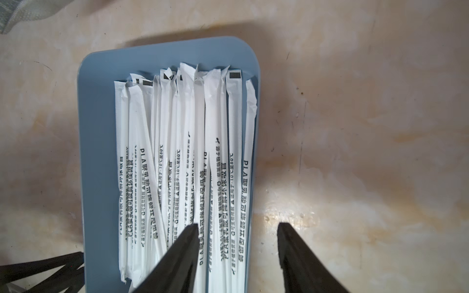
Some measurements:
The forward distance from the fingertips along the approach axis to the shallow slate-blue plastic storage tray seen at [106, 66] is 4.9 in.
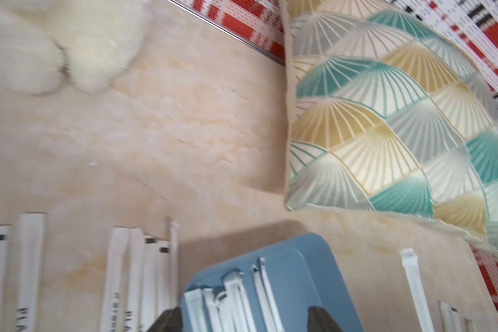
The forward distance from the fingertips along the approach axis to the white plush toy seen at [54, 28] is 7.7 in.
